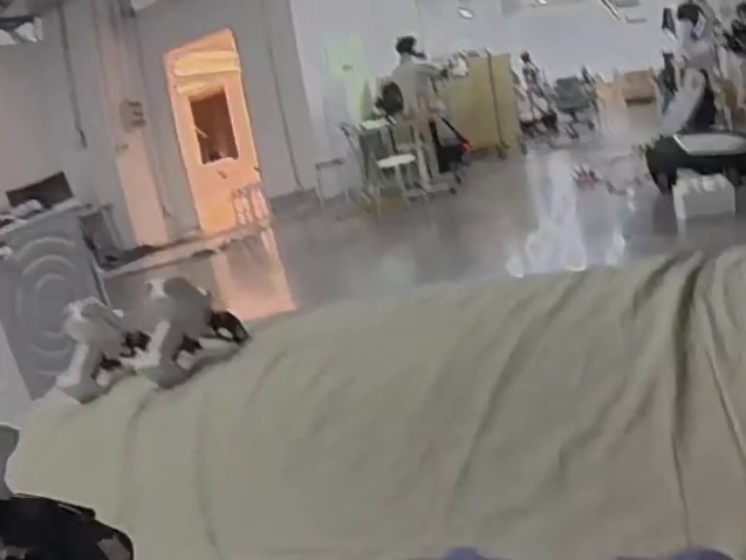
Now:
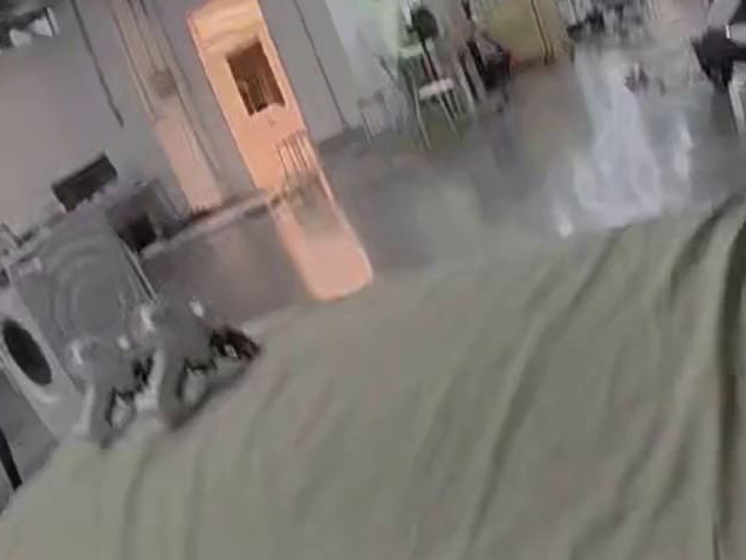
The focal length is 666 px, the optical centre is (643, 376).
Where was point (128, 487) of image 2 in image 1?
[122, 428]
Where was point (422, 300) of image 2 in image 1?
[413, 306]
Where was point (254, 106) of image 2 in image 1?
[208, 156]
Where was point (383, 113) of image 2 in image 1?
[338, 178]
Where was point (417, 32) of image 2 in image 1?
[382, 106]
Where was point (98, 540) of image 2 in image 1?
[93, 464]
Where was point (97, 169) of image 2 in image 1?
[52, 185]
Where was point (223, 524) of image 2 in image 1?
[233, 447]
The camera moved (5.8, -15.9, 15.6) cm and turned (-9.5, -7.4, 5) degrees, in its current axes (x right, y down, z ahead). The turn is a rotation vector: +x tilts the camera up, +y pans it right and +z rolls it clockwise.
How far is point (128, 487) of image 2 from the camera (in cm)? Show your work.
Same point in image 1: (122, 428)
Lens distortion: too large to triangulate
Depth by eye ≈ 76.0 cm
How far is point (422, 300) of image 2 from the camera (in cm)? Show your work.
Same point in image 1: (413, 306)
Lens distortion: too large to triangulate
Depth by eye ≈ 97.5 cm
